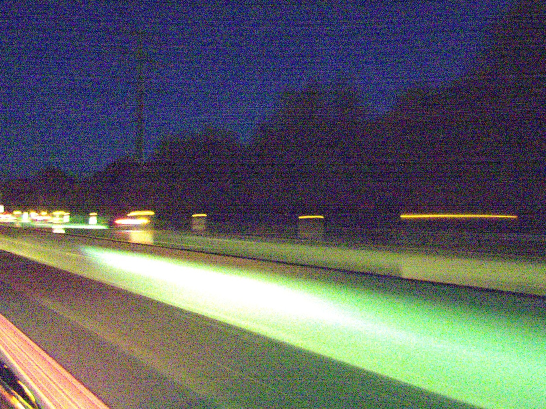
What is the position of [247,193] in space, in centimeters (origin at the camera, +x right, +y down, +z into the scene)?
(-276, -111, 3659)

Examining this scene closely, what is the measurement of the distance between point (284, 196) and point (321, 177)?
3926 mm

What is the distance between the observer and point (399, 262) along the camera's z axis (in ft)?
34.6

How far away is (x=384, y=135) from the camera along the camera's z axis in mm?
28236

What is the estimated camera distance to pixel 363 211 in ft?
88.1

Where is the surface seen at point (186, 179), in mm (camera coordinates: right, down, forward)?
(-13348, -3717, 52690)

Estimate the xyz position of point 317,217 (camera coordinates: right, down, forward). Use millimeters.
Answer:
(3881, 1074, 29397)

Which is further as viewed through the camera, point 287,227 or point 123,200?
point 123,200

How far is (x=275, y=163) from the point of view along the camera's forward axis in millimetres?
35137

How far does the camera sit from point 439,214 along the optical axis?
22.6 metres

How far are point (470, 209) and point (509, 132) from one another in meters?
5.48

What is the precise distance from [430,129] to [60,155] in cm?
2687

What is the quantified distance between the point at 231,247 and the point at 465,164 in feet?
59.7

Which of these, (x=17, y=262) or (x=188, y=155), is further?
(x=188, y=155)

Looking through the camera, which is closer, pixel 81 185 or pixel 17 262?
pixel 17 262

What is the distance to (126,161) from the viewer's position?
6995 centimetres

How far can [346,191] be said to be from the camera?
28678mm

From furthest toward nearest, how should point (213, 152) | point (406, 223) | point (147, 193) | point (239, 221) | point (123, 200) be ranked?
1. point (123, 200)
2. point (147, 193)
3. point (213, 152)
4. point (239, 221)
5. point (406, 223)

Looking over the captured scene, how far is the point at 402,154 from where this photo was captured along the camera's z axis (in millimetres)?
25996

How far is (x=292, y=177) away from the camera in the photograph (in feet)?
113

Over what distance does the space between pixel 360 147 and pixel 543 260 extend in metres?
18.7

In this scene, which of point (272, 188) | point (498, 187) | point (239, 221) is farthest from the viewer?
point (239, 221)

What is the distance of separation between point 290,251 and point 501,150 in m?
18.1
